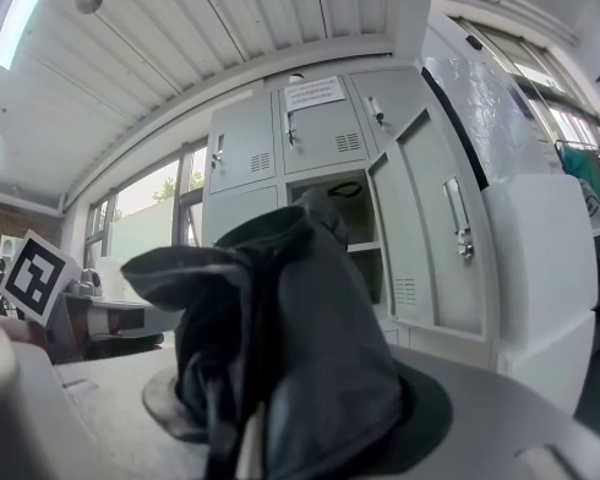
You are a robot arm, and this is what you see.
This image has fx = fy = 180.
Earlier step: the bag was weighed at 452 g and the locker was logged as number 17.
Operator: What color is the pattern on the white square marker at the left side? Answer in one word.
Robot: Black
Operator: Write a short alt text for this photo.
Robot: A dark fabric item sits in front of a bank of grey metal lockers, one with its door open.
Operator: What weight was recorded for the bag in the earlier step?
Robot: The bag was recorded as weighing 452 g.
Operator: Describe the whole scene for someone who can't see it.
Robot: A wide-angle view shows a dark fabric item in the foreground, with grey metal lockers behind it. One locker door is swung open, and a paper notice is stuck to another. There are windows to the left and right, and a ribbed white ceiling above.
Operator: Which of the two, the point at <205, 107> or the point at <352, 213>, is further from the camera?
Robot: The point at <205, 107>.
